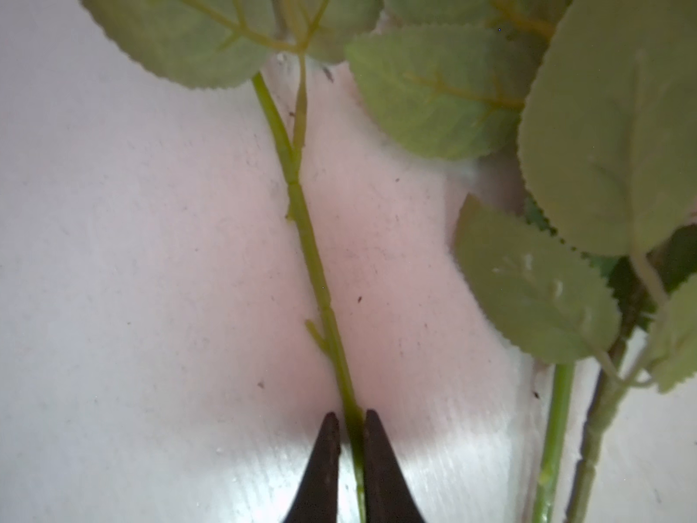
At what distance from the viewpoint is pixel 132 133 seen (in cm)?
9.2

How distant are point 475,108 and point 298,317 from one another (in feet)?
0.257

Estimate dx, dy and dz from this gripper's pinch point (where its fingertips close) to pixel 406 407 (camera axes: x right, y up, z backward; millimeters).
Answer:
(21, 5, -4)

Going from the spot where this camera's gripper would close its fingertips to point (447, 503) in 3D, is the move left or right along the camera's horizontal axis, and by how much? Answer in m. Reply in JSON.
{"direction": "right", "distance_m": 0.036}

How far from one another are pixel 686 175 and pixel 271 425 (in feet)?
0.421

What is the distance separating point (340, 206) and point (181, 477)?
102mm

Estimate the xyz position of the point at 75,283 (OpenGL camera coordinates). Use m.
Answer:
(-0.089, -0.007, -0.095)

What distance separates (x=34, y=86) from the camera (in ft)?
0.300

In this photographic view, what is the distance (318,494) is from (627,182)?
9.6 cm

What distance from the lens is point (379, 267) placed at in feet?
0.310

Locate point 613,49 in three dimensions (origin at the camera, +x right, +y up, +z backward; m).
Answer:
(0.056, 0.042, -0.062)

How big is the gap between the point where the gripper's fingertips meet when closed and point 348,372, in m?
0.016

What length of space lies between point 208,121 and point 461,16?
3.11 inches

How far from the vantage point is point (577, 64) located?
2.54 inches

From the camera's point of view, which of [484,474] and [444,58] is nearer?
[444,58]

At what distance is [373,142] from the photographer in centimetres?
9.1

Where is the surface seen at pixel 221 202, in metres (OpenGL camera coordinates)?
(-0.041, 0.018, -0.093)

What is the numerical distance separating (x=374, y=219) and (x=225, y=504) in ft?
0.341

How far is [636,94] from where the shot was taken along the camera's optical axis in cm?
6.4

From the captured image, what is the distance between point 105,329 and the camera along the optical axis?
0.314ft

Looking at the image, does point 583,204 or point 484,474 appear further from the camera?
point 484,474

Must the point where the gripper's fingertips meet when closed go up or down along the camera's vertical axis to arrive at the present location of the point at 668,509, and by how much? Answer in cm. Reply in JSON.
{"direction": "down", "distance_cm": 2.7}

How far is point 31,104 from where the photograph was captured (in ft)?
0.301

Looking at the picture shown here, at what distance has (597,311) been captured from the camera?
0.077 m

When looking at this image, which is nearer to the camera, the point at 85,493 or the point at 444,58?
the point at 444,58
